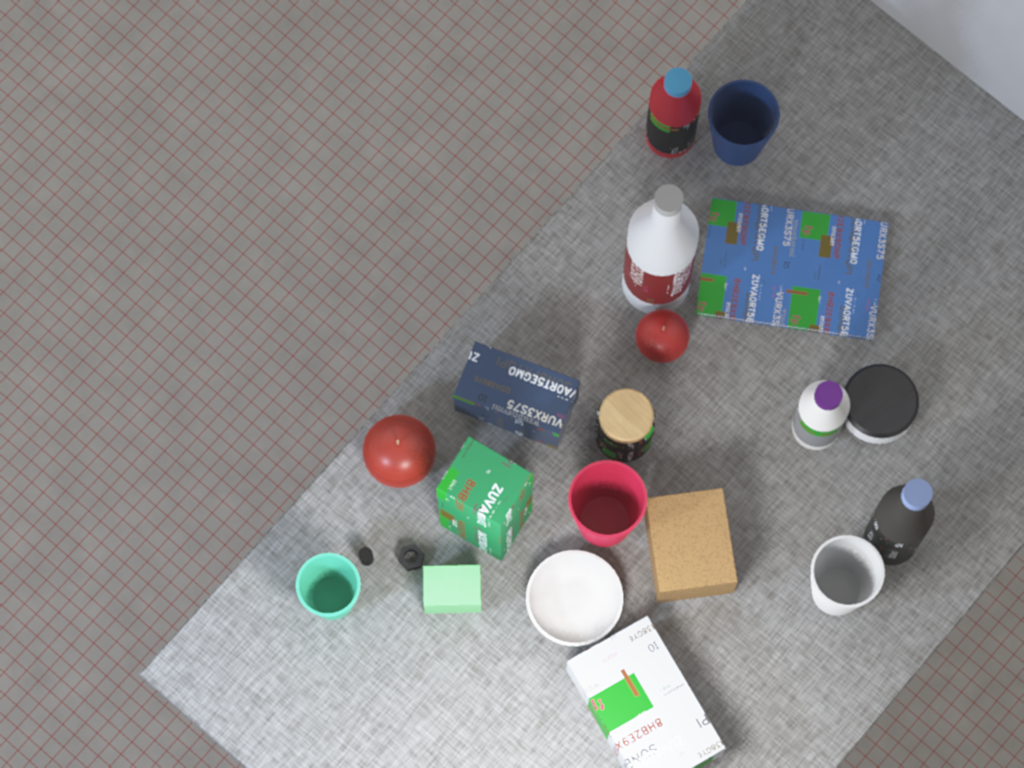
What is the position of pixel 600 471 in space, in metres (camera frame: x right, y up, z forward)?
(0.095, -0.094, 3.216)

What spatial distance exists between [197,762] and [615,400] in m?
1.073

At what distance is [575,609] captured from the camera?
128.40 inches

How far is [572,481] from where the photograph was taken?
318.8 centimetres

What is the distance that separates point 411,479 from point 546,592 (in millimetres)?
193

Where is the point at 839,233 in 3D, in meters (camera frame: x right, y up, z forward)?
(0.370, 0.170, 3.365)

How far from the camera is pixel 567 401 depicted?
3250 millimetres

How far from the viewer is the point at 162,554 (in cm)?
408.7

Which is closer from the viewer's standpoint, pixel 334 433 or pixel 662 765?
pixel 662 765

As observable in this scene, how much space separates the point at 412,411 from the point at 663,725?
45.6 cm

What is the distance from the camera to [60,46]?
427.7 centimetres

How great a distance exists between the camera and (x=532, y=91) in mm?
4258

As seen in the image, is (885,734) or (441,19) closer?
(885,734)

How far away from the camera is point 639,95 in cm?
425.6

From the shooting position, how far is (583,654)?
3.191 metres

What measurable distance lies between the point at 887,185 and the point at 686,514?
46.8cm

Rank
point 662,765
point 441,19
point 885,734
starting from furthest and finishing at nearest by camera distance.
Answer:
point 441,19 > point 885,734 > point 662,765
